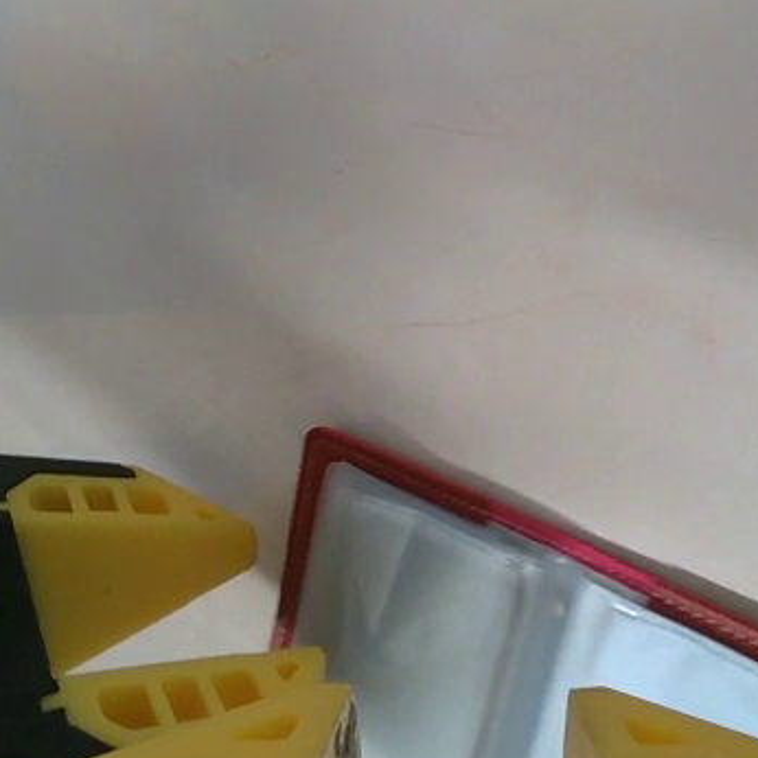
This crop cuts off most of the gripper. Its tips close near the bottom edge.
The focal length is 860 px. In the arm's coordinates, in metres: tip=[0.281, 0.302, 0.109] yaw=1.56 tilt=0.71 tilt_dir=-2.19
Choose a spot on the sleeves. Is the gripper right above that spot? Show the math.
Sleeves: at (476, 658)
Spot straight below the gripper: (738, 553)
Gap right in the image: about -0.063 m
Gap up in the image: about -0.035 m
Image right, in the arm's axes = (cos(yaw), sin(yaw)) = (cos(1.56), sin(1.56)) = (0.011, 1.000)
Image up, in the arm's axes = (-sin(yaw), cos(yaw)) = (-1.000, 0.011)
Move = gap right * image right + gap up * image up = -0.063 * (0.011, 1.000) + (-0.035) * (-1.000, 0.011) = (0.034, -0.063) m
Target = tip + move = (0.281, 0.302) + (0.034, -0.063) = (0.315, 0.239) m
Distance to move = sqrt(0.034^2 + (-0.063)^2) = 0.072 m
Lined up (within 0.02 m)? 0.072 >= 0.02, so no
